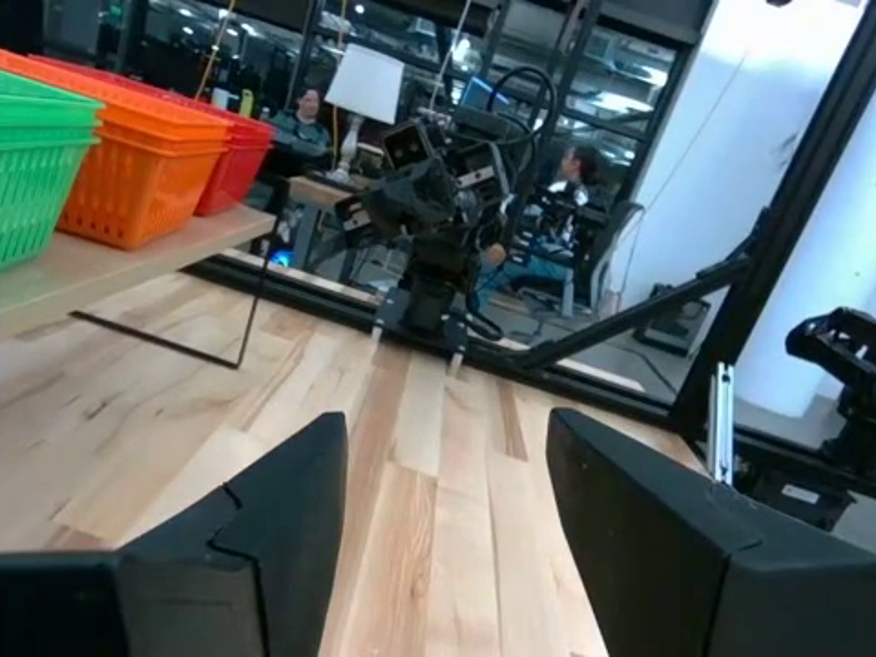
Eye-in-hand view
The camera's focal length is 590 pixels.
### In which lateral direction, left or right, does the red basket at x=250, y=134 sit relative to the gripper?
left

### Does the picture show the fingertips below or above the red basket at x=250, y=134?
below

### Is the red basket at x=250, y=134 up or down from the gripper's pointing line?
up

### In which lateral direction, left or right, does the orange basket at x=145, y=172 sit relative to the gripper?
left

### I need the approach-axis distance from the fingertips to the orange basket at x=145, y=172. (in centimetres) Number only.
21.0

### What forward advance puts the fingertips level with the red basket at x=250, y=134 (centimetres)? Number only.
38.5

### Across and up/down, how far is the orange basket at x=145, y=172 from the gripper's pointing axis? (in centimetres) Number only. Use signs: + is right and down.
-13.6, -3.1

